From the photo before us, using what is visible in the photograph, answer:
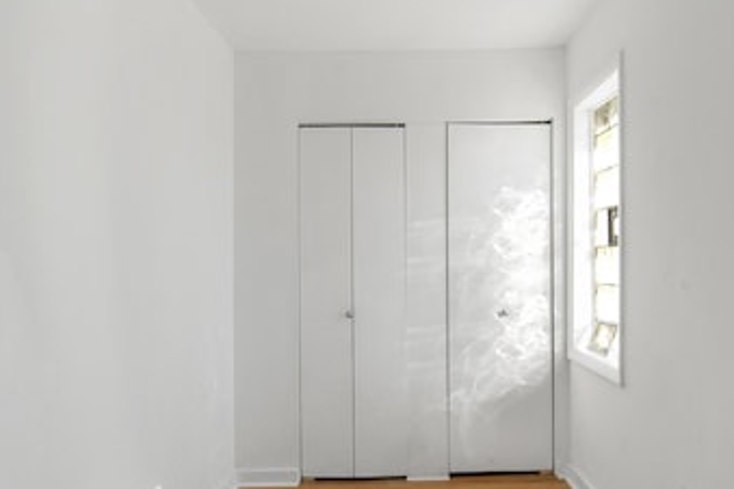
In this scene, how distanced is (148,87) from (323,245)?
1474 millimetres

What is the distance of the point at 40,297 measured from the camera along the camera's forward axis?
182cm

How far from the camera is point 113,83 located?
2.30 metres

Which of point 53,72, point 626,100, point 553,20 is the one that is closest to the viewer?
point 53,72

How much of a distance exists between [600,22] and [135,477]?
112 inches

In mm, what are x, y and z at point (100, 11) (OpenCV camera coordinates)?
(-871, -765, 2221)

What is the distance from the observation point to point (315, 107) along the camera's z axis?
384 cm

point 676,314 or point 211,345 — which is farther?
point 211,345

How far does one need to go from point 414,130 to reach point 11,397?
2.64 m

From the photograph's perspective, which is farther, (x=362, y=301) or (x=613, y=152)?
(x=362, y=301)

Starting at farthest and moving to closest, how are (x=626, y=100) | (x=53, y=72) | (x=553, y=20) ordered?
1. (x=553, y=20)
2. (x=626, y=100)
3. (x=53, y=72)

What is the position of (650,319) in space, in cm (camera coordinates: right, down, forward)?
(113, 30, 247)

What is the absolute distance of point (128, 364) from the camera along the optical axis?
2.35m

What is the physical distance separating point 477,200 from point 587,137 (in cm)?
71

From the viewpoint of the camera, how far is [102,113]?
2.22 metres

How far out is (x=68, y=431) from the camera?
1.93 meters

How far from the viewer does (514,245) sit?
373 cm

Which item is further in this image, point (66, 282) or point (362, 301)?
point (362, 301)

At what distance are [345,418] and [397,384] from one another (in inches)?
14.3

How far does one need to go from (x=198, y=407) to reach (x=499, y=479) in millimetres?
1766

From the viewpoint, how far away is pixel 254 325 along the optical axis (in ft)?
12.4

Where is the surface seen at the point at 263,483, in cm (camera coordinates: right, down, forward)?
(-59, 138, 371)

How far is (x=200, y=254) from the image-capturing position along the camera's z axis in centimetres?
325
